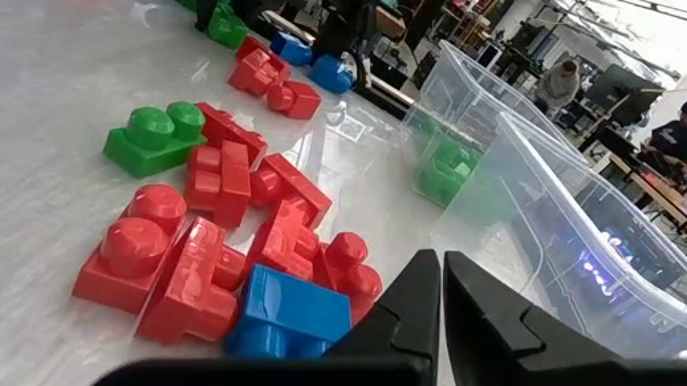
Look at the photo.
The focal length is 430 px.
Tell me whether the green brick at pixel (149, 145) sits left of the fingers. yep
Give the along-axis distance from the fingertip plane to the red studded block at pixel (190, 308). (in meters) 0.075
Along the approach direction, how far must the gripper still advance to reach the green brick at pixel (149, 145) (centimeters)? 18.6
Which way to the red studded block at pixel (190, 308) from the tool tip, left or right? left
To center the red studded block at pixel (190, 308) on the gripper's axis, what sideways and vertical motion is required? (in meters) 0.106 to the left and 0.061 down
